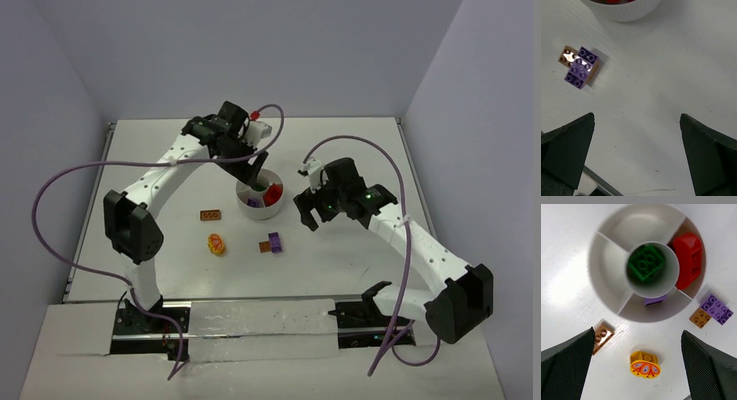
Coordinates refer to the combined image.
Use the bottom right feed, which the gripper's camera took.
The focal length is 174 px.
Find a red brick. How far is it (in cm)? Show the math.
Pixel: (689, 259)
Edges: (686, 233), (690, 283)
Size in pixels = √((690 - 686)² + (283 - 233)²) = 50 px
Physical size ≈ 5.8 cm
Depth = focal length · physical size / size in pixels = 174 · 5.8 / 50 = 20.2 cm
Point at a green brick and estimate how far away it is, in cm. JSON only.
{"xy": [645, 262], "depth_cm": 22.8}
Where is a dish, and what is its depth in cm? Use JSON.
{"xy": [608, 261], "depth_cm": 28.4}
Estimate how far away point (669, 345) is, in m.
0.366
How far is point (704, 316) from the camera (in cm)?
34.0
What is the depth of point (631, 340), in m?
0.353
